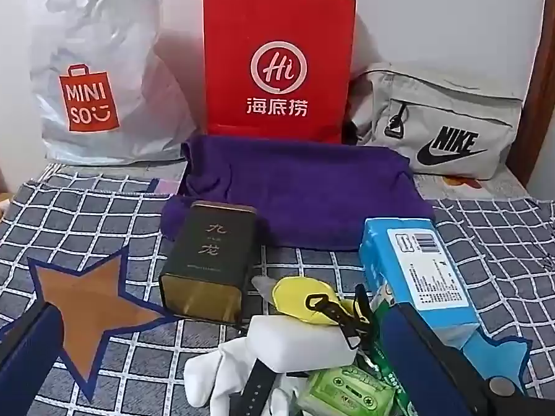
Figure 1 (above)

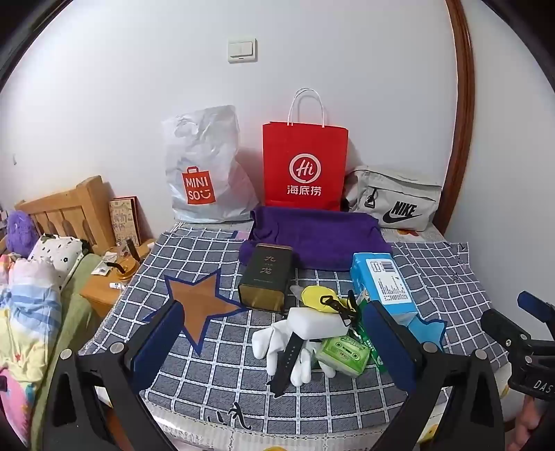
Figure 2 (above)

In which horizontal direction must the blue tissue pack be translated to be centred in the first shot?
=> left
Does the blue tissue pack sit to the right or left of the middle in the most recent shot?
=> right
